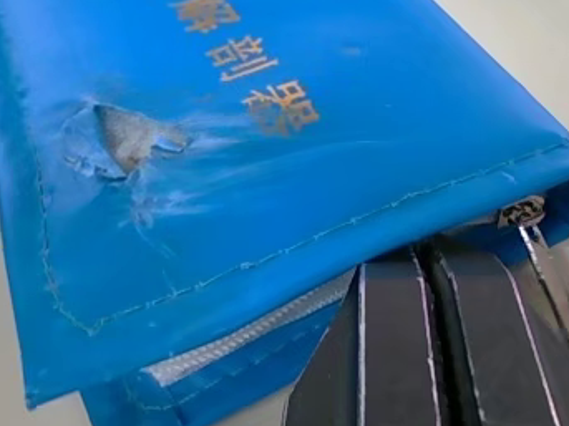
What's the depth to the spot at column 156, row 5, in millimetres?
around 137 mm
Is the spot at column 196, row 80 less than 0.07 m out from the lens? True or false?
false
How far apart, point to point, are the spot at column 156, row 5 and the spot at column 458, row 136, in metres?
around 0.072 m
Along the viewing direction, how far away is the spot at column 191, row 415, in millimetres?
around 99 mm
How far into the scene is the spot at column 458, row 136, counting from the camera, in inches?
around 4.0 in
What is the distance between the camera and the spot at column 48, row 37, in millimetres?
around 135 mm
